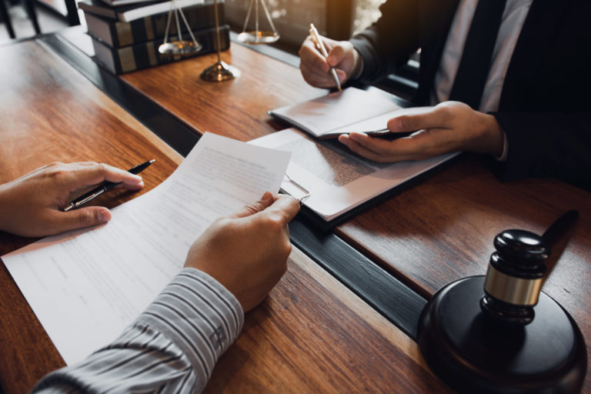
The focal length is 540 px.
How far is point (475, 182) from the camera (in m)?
0.703
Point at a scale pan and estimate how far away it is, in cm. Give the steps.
Position in the image: (179, 48)
Opposite edges: (158, 48), (201, 47)
Size in the image = √((201 − 158)² + (48 − 47)²) = 43 px
True size ≈ 7.9 cm
Depth = focal length × true size / size in the image = 540 × 7.9 / 43 = 99.2 cm
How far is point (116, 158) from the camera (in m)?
0.747
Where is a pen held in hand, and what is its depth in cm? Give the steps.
Position in the image: (104, 188)
Opposite edges: (63, 210), (155, 159)
Size in the image = √((155 − 63)² + (210 − 159)²) = 105 px
True size ≈ 12.6 cm
Depth = focal length × true size / size in the image = 540 × 12.6 / 105 = 64.8 cm
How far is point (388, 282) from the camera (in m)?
0.561
